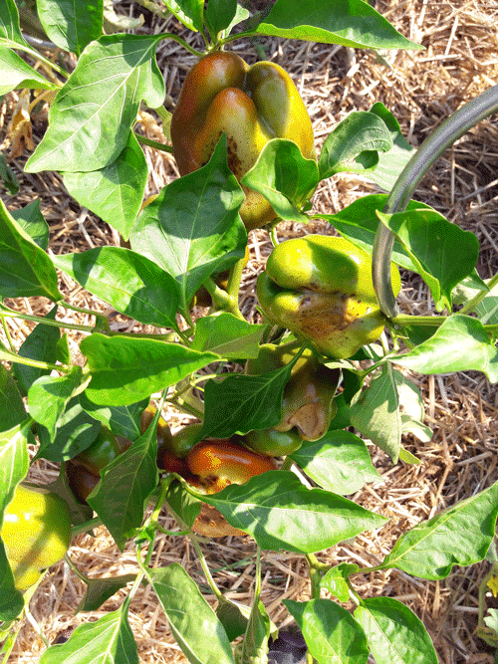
Tell me how far into the scene the ripening bell pepper at (239, 118) sits, measured from the camera.
49.3 cm

Give me the direct distance from the spot at (89, 467) to the ripening bell pepper at (239, 118).
25.9 cm

What's the depth of the plant stem at (418, 321) in this frame?
45.2 cm

Estimate depth: the green bell pepper at (324, 294).
48.7 cm

Is it the case that the green leaf at (291, 514) is closer to the camera than the spot at (89, 467)? Reply YES or NO.
YES

